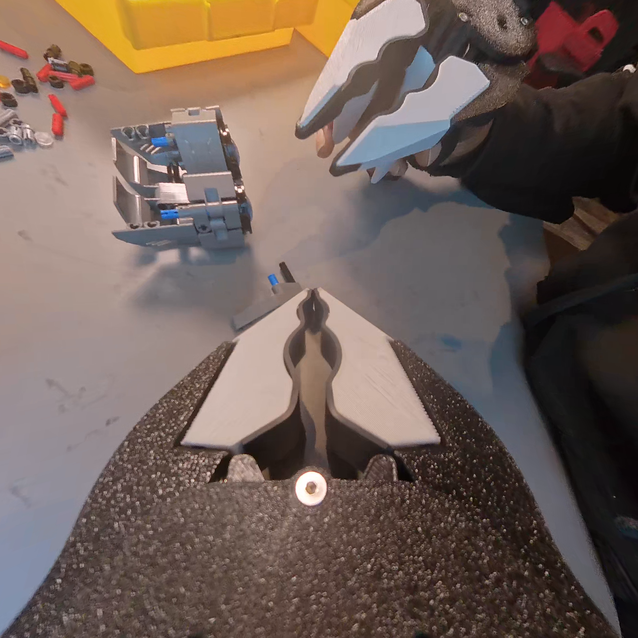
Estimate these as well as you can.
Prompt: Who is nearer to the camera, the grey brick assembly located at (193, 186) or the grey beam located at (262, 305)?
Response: The nearer one is the grey brick assembly.

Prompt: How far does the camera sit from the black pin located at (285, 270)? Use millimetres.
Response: The camera is 183mm from the black pin located at (285, 270).

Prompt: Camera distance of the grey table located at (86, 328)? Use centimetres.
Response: Looks like 13.6cm.

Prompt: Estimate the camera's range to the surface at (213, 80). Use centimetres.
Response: Depth: 24.0cm.

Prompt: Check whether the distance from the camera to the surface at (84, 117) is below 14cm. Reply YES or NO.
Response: NO

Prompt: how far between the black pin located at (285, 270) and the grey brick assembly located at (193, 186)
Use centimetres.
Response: About 7.1cm apart.

